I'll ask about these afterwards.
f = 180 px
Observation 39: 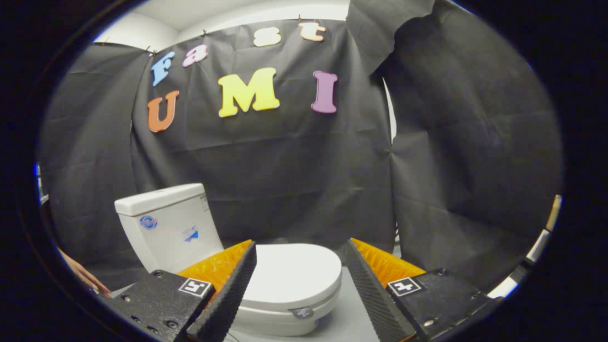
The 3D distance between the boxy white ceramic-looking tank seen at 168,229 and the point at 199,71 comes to 118 centimeters.
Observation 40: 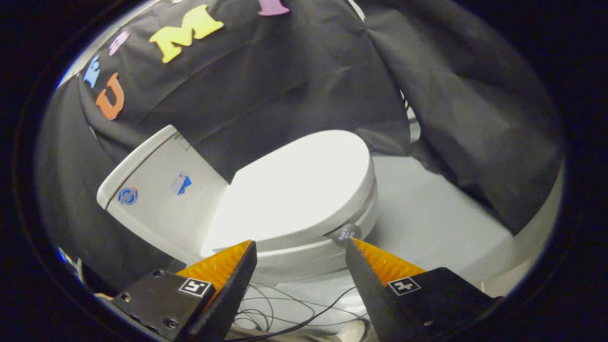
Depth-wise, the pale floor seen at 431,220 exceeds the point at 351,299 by 13 centimeters.
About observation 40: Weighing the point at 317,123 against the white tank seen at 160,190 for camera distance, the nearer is the white tank seen at 160,190.
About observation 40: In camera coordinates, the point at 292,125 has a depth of 101 centimeters.
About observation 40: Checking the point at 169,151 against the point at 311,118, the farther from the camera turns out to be the point at 311,118.
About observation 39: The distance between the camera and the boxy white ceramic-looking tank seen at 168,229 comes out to 38 centimeters.
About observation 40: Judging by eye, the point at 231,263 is 10 centimeters from the camera.
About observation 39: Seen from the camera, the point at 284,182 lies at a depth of 109 centimeters.
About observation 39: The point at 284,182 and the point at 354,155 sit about 46 centimeters from each other.
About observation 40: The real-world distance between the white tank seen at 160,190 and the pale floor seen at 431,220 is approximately 94 centimeters.
